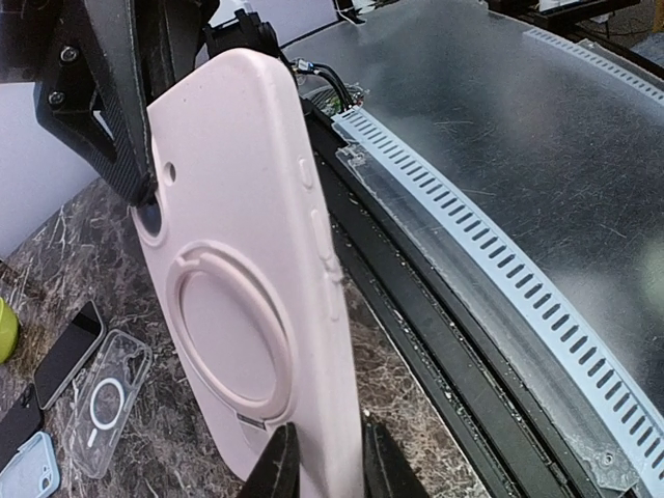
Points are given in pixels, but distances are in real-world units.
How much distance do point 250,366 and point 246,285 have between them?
0.089ft

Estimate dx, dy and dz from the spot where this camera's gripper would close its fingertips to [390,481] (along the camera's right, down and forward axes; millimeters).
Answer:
(11, -7, -31)

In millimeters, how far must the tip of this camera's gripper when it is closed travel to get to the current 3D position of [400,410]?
150

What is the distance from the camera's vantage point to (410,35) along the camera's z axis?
20.45 inches

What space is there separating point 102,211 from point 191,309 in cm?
51.1

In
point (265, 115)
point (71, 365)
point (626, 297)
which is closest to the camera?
point (265, 115)

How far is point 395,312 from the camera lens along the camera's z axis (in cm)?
27.1

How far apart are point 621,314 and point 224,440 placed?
27.4 cm

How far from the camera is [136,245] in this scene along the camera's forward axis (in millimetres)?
415

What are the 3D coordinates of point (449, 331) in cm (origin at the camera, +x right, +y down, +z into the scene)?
(9.1, 5.9, 24.2)

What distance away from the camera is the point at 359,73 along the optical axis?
1.586 ft

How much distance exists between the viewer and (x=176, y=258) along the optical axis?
3.95 inches

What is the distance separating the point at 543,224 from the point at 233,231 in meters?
0.27

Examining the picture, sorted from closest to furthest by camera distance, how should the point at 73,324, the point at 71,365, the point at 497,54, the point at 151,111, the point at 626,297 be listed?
1. the point at 151,111
2. the point at 626,297
3. the point at 71,365
4. the point at 73,324
5. the point at 497,54

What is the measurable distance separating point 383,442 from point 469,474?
0.535 feet

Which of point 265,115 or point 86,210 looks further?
point 86,210

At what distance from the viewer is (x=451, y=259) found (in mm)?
273

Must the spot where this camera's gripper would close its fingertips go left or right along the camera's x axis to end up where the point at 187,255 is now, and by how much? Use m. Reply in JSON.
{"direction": "left", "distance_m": 0.042}

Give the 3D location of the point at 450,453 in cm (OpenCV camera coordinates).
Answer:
(8.2, 13.2, 19.4)

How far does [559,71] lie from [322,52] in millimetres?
396

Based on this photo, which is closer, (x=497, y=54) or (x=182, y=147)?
(x=182, y=147)

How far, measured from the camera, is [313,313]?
0.08m

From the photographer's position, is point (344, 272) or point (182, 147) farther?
point (344, 272)

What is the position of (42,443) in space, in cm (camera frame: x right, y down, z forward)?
(-32.5, 22.3, 27.8)

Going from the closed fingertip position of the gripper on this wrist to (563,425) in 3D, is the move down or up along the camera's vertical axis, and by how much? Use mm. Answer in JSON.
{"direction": "down", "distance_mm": 61}

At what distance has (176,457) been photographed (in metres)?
0.24

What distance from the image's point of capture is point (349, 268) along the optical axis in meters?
0.30
